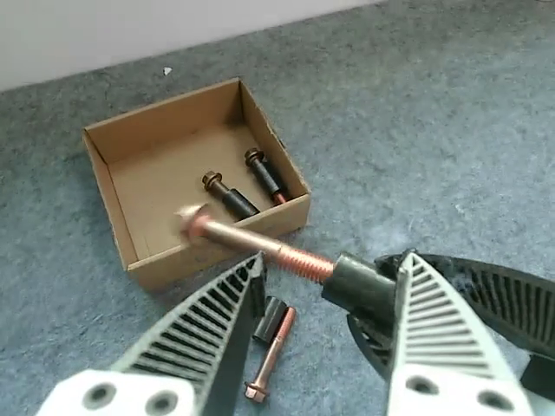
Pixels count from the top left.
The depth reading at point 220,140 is 395mm.
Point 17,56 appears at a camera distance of 407mm.
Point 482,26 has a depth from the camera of 493mm.
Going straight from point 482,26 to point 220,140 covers 366mm.
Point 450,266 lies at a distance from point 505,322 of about 25mm.
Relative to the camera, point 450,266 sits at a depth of 131mm.
